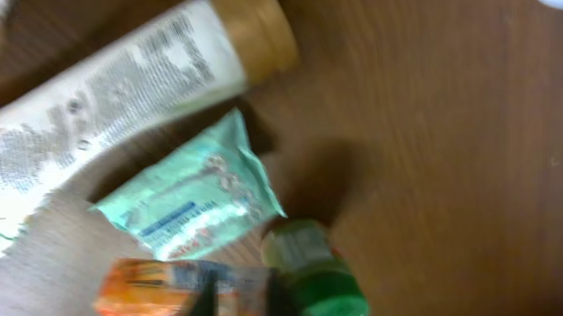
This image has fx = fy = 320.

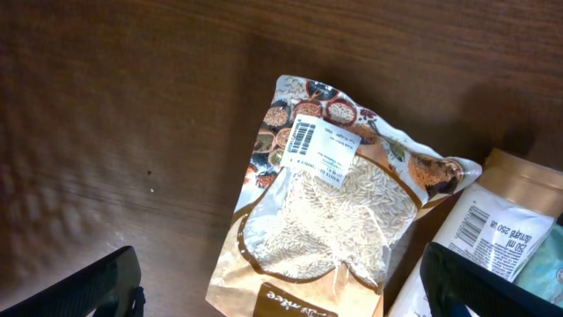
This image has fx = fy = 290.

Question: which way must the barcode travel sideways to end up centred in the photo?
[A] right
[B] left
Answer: B

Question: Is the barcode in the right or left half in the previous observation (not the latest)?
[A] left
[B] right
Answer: A

